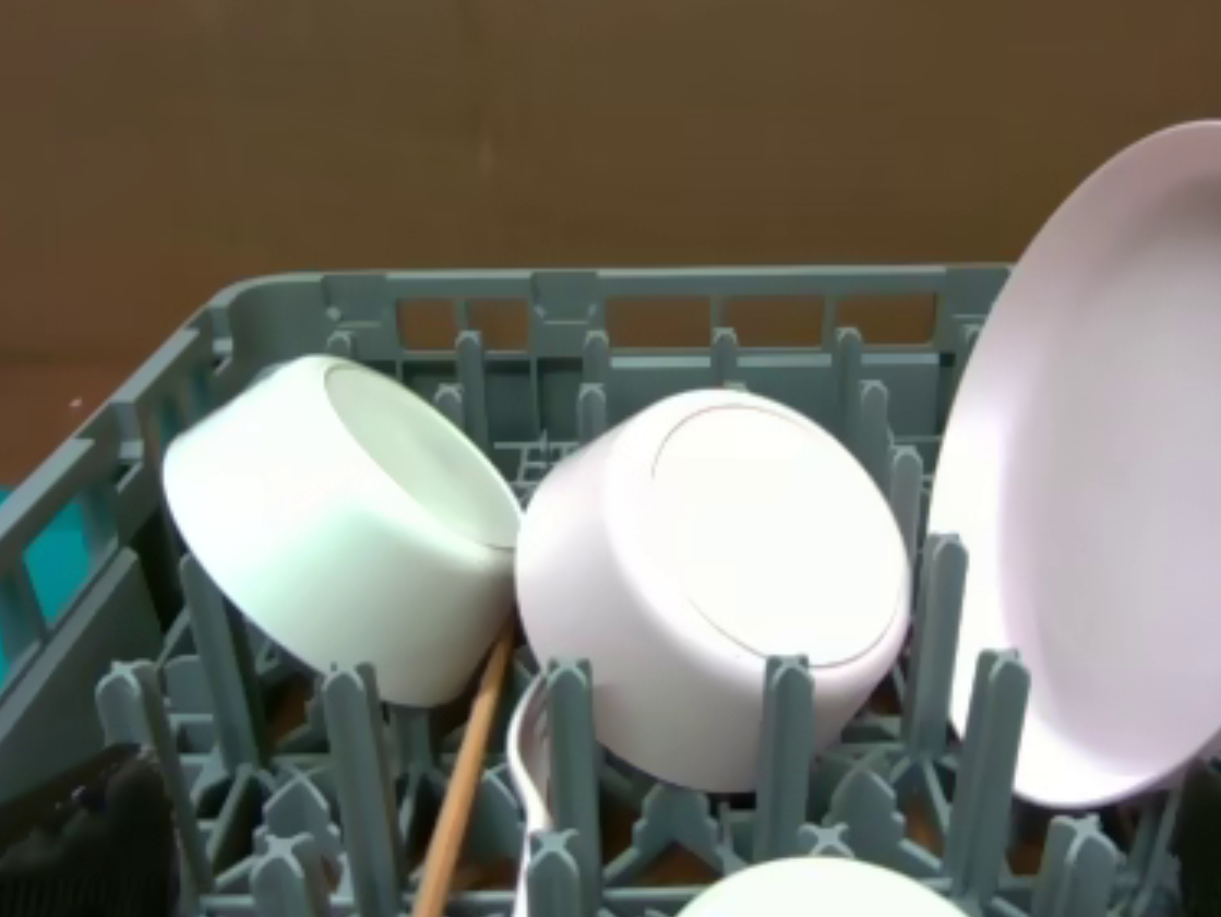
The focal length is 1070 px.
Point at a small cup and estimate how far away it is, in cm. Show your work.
Location: (338, 499)
Edge pixels: (214, 413), (493, 636)
Span in pixels = √((493 − 214)² + (636 − 413)²) = 357 px
Actual span ≈ 10.4 cm
Distance from the camera = focal length × actual span / span in pixels = 1070 × 10.4 / 357 = 31.2 cm
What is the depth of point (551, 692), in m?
0.258
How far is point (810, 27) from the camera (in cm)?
54.7
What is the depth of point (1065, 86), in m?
0.552
